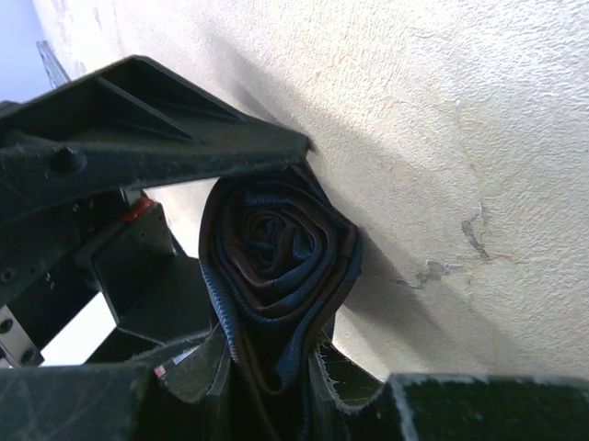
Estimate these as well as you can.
Which of pixel <80, 88> or pixel <181, 415> is the shorter distance from the camera? Tell me briefly. Answer: Pixel <181, 415>, by the look of it.
How much distance separates the camera from pixel <580, 81>? Tell me briefly. Answer: Roughly 3.0 inches from the viewpoint.
From this vantage point, how far off is pixel <147, 261>? Tell me briefly. Answer: Depth: 8.0 inches.
